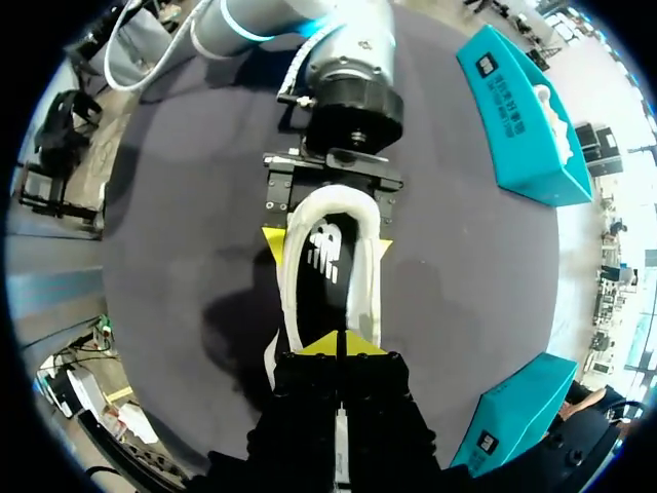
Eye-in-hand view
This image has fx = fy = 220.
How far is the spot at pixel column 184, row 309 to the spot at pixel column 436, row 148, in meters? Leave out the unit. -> 0.40
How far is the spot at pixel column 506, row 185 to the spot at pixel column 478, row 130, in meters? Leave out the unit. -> 0.11
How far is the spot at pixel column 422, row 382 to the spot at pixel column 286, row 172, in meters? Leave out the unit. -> 0.33
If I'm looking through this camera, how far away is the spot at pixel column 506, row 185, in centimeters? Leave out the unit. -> 29
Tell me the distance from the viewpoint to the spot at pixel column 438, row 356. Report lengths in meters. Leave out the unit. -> 0.27
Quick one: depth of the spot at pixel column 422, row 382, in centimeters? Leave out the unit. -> 27
